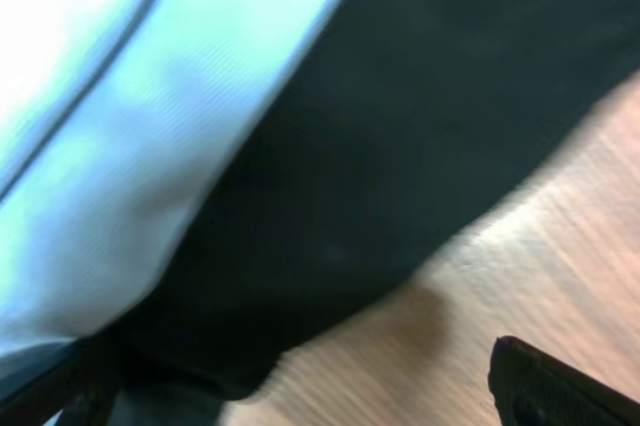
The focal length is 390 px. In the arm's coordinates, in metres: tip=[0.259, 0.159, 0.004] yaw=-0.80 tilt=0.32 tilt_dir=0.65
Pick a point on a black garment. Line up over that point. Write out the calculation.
Black garment: at (442, 89)
Spot straight below the gripper: (306, 335)
Offset right in the image ≈ 0.032 m
Offset up in the image ≈ 0.064 m
Image right, in the arm's axes = (cos(yaw), sin(yaw)) = (cos(-0.80), sin(-0.80)) = (0.697, -0.717)
Image up, in the arm's axes = (-sin(yaw), cos(yaw)) = (0.717, 0.697)
Move = offset right × image right + offset up × image up = 0.032 × (0.697, -0.717) + 0.064 × (0.717, 0.697) = (0.068, 0.022) m
Goal = tip + move = (0.259, 0.159) + (0.068, 0.022) = (0.327, 0.181) m
Length of the move = √(0.068² + 0.022²) = 0.071 m
Lined up before the move (within 0.02 m)? 0.071 ≥ 0.02, so no
